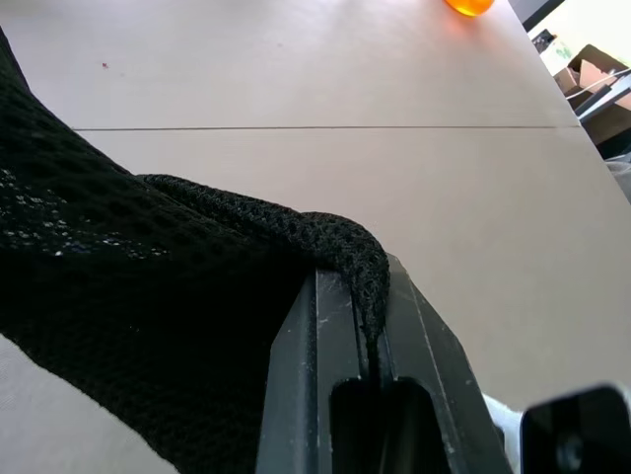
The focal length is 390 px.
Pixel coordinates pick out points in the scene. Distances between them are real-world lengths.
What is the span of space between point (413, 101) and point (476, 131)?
0.276 feet

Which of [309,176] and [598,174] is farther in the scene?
[598,174]

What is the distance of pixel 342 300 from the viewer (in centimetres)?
6.8

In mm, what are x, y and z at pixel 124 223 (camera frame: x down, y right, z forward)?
(-3, -35, 70)

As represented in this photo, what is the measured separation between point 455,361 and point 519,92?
544 mm

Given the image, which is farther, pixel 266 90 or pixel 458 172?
pixel 458 172

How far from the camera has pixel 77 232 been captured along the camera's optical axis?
0.07 metres

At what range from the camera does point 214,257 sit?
0.08 metres

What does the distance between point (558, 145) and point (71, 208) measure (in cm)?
57.0

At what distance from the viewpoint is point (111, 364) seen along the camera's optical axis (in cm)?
8.7

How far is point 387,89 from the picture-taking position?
0.36 m

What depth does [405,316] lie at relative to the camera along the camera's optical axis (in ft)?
0.22

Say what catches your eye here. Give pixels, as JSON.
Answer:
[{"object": "black drawstring pouch", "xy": [129, 327]}]

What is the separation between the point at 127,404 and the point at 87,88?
0.612 ft

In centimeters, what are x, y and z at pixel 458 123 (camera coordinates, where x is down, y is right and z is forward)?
(-11.6, 14.5, 39.2)

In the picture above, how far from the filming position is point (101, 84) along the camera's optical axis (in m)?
0.21

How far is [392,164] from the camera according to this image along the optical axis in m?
0.31

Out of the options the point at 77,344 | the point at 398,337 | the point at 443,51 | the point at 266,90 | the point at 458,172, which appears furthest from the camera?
the point at 443,51
